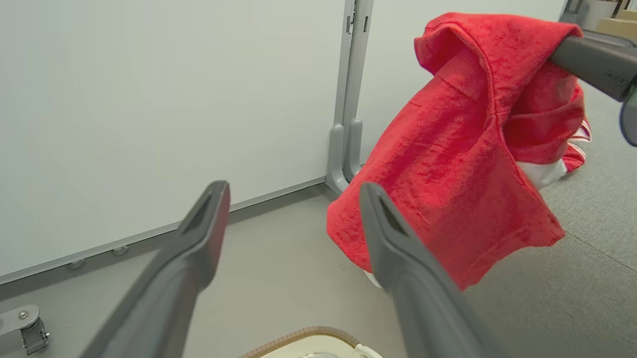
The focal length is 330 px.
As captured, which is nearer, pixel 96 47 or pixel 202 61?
pixel 96 47

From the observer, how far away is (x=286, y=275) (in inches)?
29.67

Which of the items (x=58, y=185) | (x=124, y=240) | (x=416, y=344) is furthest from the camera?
(x=124, y=240)

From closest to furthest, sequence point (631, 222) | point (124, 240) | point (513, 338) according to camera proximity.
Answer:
point (631, 222)
point (513, 338)
point (124, 240)

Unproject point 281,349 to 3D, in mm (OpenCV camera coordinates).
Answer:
(-52, 249, 456)

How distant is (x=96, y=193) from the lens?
24.14 inches

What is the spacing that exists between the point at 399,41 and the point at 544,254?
0.662m

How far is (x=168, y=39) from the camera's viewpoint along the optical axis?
575 mm

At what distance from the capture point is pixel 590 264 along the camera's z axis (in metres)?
0.408

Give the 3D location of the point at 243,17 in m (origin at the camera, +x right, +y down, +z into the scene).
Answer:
(-0.146, -0.319, 0.640)

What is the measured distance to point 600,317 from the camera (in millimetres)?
393

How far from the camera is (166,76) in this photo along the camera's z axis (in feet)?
1.971

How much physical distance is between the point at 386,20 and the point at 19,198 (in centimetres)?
89.5

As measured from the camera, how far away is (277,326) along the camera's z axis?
0.636 meters

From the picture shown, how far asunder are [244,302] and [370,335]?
0.270m

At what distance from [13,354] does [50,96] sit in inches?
19.39

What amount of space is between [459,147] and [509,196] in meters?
0.050

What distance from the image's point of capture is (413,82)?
3.309 ft

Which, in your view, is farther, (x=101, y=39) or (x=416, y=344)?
(x=101, y=39)

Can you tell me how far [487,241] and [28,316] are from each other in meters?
0.743

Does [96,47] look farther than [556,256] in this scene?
Yes

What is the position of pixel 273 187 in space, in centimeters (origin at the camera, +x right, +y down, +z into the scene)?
(-12.3, 2.2, 88.3)

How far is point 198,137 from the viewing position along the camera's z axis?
0.694 meters
